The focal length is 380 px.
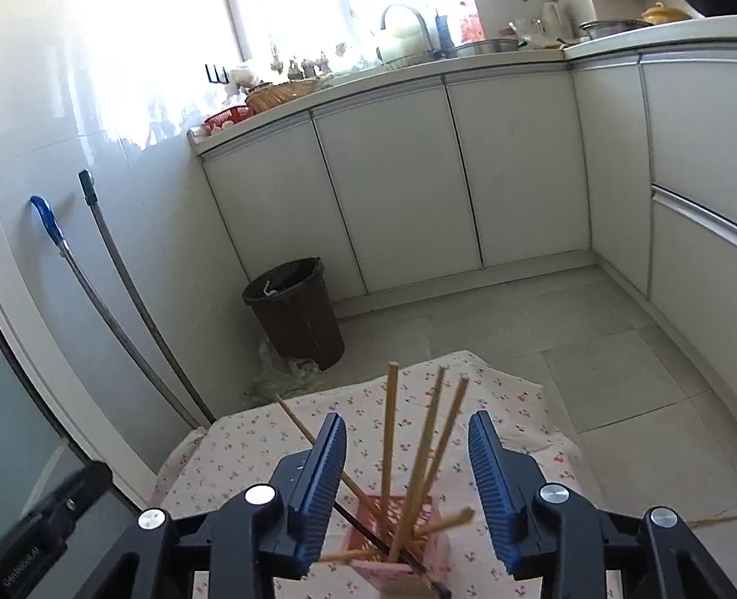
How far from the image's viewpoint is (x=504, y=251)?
1.178 m

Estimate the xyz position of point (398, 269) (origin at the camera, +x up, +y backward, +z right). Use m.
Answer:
(0.101, -1.239, 0.097)

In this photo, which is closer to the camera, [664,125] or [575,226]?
[664,125]

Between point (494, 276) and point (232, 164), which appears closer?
point (232, 164)

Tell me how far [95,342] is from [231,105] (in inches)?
36.67

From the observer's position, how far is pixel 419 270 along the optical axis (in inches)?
48.71

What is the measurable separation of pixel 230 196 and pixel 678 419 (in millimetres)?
1381

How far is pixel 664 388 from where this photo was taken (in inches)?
25.16

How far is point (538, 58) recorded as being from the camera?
85.3 cm

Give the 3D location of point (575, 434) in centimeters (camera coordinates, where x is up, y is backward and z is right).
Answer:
(-27.2, -64.6, 41.9)

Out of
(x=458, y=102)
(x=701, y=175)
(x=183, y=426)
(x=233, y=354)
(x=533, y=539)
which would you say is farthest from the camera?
(x=233, y=354)

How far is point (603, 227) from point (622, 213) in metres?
0.154

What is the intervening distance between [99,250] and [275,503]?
81.4 centimetres

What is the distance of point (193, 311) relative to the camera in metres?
0.953

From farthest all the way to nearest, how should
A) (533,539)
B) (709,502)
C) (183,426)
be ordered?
(183,426) > (709,502) > (533,539)

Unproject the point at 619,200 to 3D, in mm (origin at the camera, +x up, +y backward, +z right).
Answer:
(293, -846, 681)

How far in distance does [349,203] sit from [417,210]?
0.211 metres

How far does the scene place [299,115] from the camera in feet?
3.341

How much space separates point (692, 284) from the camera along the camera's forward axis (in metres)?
0.577

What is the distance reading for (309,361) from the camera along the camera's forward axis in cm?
104.6

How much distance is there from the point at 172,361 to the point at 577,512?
2.649 feet

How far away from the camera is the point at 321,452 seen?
0.096 metres

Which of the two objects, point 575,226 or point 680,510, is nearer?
point 680,510
